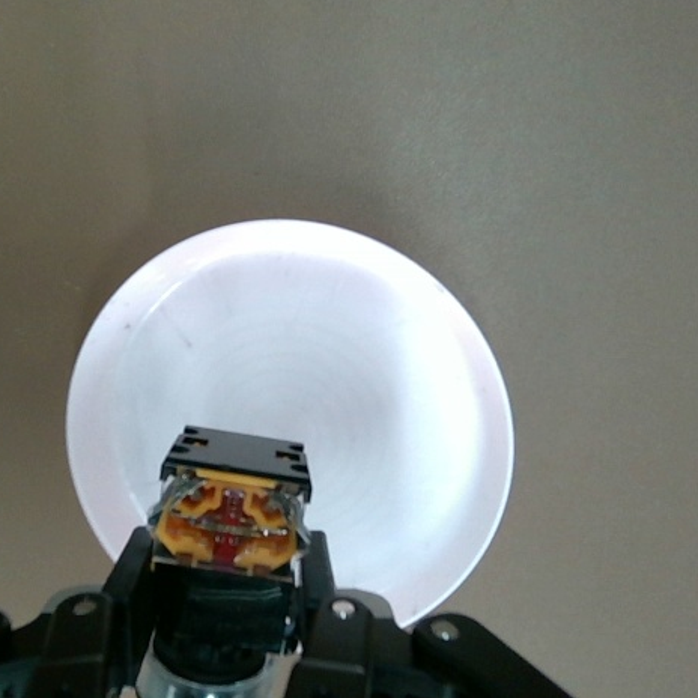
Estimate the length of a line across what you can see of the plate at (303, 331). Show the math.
Physical size ≈ 18.2 cm
Edge pixels: (78, 358), (511, 459)
Size in pixels = √((511 − 78)² + (459 − 358)²) = 445 px
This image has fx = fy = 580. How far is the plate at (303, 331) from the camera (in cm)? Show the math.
Depth = focal length × physical size ÷ size in pixels = 580 × 18.2 ÷ 445 = 23.7 cm
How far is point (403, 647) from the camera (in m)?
0.11
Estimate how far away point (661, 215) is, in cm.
22.0
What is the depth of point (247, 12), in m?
0.23
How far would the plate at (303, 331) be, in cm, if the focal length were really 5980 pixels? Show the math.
Depth = focal length × physical size ÷ size in pixels = 5980 × 18.2 ÷ 445 = 244.6 cm
